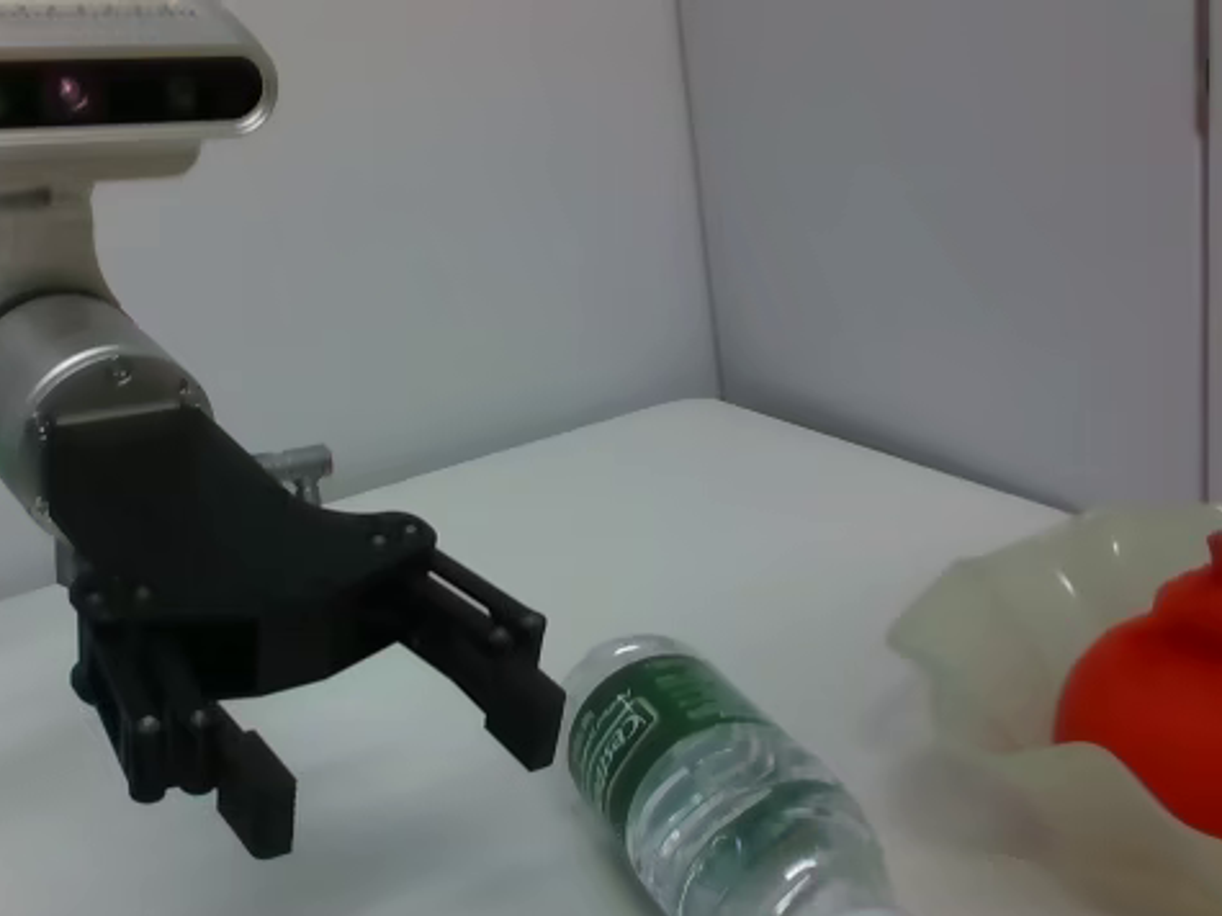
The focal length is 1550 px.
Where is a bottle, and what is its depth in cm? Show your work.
Pixel: (726, 824)
Edge pixels: (662, 912), (846, 790)
Size in the image = √((846 − 662)² + (912 − 790)²) = 221 px
Physical size ≈ 6.0 cm
Distance = focal length × physical size ÷ size in the image = 1550 × 6.0 ÷ 221 = 42.1 cm
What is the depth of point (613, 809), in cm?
45.9
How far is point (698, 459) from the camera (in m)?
0.852
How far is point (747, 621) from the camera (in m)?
0.650
